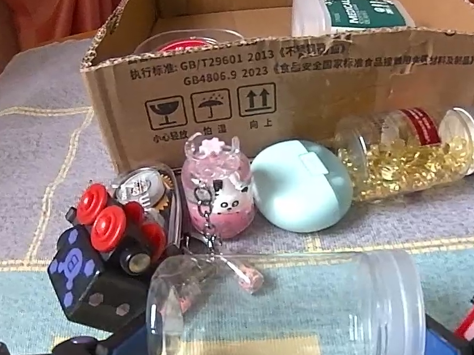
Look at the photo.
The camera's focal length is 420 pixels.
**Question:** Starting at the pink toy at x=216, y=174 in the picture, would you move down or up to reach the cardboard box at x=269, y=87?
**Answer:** up

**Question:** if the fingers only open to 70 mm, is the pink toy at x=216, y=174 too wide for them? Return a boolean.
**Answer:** false

